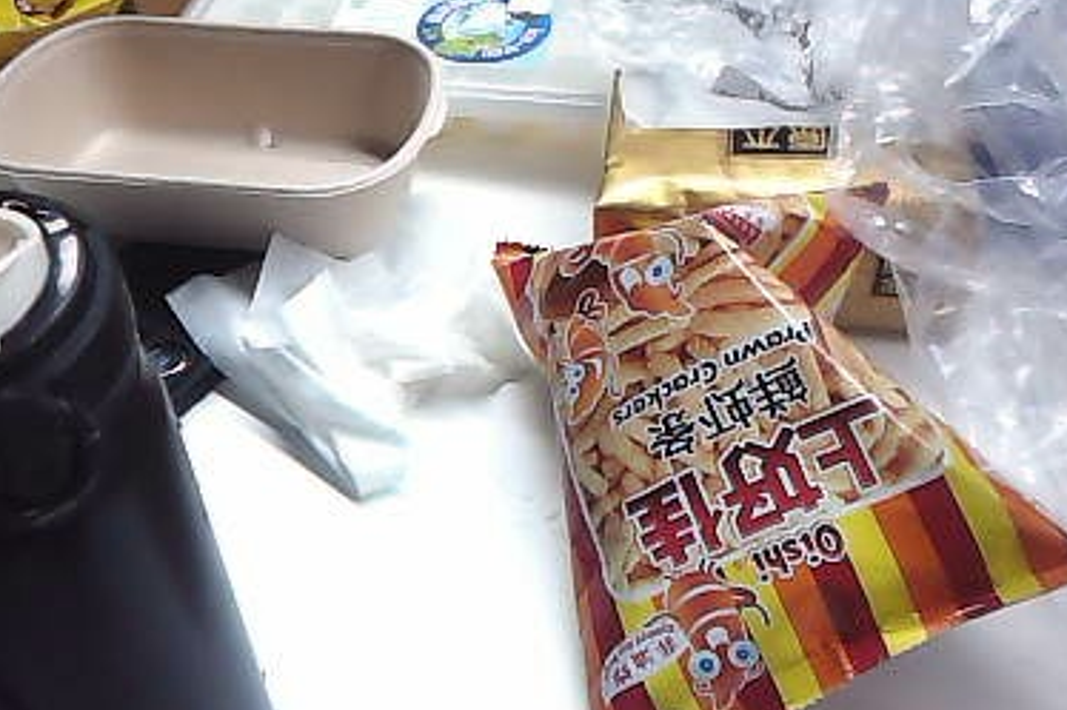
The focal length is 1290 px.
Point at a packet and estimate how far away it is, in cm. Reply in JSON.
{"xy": [783, 526], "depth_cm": 36.4}
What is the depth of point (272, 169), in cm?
57.0
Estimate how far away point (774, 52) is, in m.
0.509
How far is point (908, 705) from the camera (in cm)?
37.9
